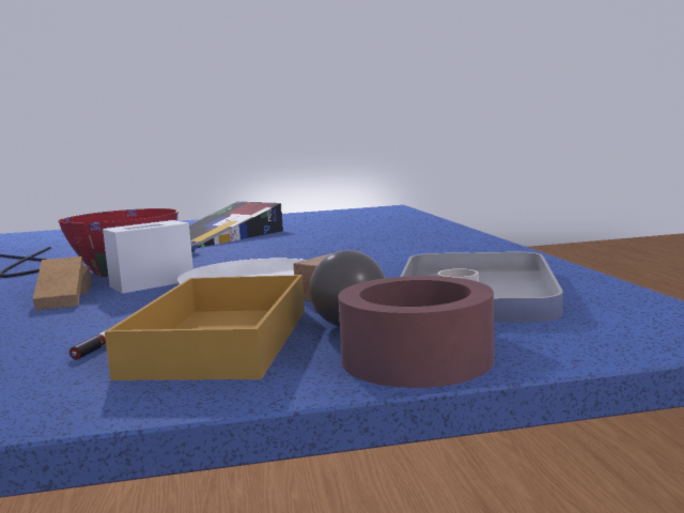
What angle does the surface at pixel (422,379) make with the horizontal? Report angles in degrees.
90
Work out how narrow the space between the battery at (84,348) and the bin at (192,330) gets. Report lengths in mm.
37
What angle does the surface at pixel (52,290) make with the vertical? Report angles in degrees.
68
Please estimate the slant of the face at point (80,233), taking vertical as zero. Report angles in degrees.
16
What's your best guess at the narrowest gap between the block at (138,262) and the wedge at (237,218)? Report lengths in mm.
197
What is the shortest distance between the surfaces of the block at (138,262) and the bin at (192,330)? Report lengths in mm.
143
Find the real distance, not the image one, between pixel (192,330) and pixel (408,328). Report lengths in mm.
144
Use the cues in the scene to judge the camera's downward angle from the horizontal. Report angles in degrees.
10
